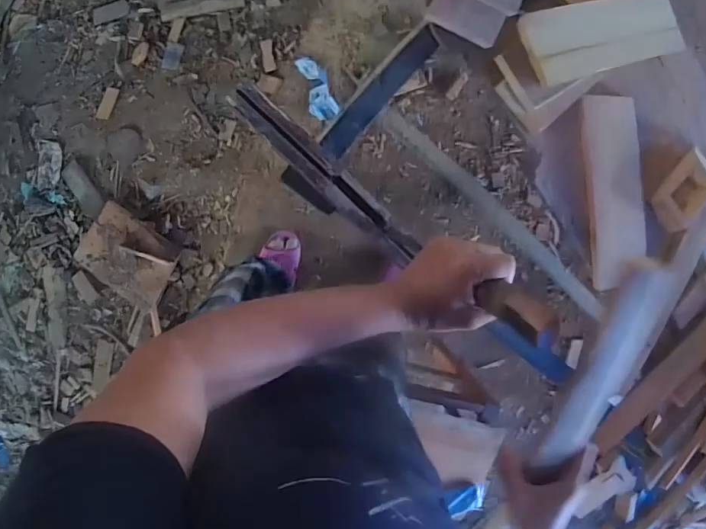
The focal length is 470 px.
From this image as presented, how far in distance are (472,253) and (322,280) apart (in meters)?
0.901

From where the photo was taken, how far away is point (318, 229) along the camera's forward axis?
1.215 m

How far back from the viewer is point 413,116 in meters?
1.200

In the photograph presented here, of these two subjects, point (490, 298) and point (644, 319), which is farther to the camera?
point (490, 298)

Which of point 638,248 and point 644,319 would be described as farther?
point 638,248

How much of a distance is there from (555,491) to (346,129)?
0.453 meters

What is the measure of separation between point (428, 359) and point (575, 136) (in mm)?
837

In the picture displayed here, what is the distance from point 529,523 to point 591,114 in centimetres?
51.5

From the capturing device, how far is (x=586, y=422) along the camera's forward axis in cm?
35.3

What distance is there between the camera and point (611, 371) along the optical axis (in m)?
0.328

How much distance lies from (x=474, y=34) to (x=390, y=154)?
723mm

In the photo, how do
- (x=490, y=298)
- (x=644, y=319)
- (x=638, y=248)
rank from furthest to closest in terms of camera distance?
(x=638, y=248), (x=490, y=298), (x=644, y=319)

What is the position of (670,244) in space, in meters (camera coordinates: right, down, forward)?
(0.500, -0.045, 0.628)

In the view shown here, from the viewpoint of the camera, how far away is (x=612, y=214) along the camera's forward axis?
1.942ft

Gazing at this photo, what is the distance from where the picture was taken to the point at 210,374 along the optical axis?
11.93 inches

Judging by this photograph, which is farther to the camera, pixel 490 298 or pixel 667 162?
pixel 667 162

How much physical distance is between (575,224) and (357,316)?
15.88 inches

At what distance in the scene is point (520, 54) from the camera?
0.505 m

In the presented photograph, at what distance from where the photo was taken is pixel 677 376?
2.091 ft

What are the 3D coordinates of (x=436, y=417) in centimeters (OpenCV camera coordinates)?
(16.2, 30.2, 88.8)

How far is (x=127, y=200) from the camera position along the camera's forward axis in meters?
1.154

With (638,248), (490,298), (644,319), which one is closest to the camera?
(644,319)

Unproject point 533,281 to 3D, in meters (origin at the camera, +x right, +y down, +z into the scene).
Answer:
(0.532, 0.045, 1.325)
